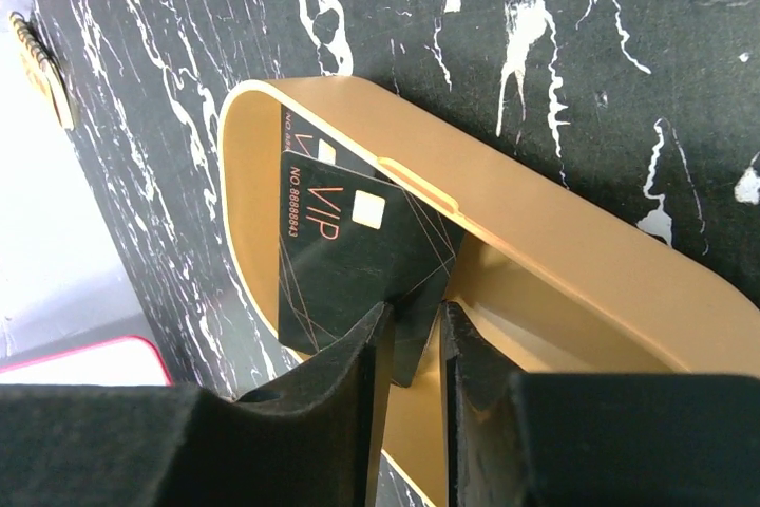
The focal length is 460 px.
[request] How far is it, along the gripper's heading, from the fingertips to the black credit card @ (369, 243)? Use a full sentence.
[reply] Moving straight along its axis, the tool tip reaches the level of the black credit card @ (369, 243) after 13 millimeters.
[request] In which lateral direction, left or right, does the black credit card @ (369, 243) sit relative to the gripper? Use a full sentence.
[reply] The lateral correction needed for the black credit card @ (369, 243) is to the left.
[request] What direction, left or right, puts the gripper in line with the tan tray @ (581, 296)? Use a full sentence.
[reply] From the hand's current position, the tan tray is to the right.
